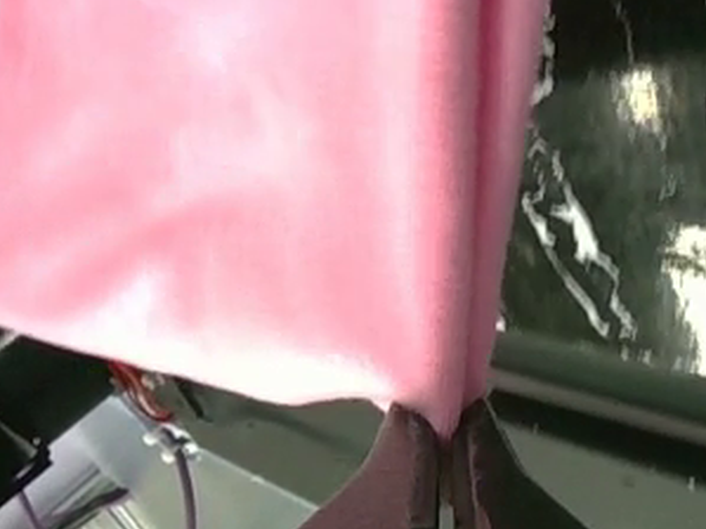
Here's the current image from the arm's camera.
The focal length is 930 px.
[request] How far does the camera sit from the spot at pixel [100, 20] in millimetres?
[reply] 249
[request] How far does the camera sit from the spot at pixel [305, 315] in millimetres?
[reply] 183
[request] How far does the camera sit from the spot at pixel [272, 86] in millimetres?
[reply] 200
